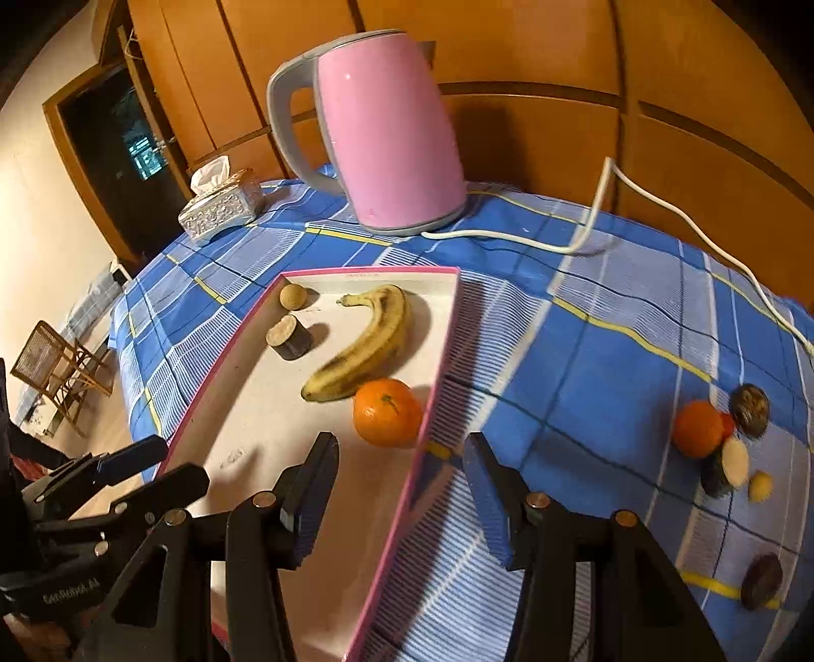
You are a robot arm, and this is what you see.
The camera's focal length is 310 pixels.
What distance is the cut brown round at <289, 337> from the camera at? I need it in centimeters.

23.9

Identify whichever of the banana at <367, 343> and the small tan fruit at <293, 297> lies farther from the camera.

small tan fruit

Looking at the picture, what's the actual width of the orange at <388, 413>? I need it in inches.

1.6

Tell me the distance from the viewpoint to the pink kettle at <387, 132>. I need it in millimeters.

249

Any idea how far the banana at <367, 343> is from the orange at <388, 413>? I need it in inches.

2.4

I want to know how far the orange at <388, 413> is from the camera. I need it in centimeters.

16.9

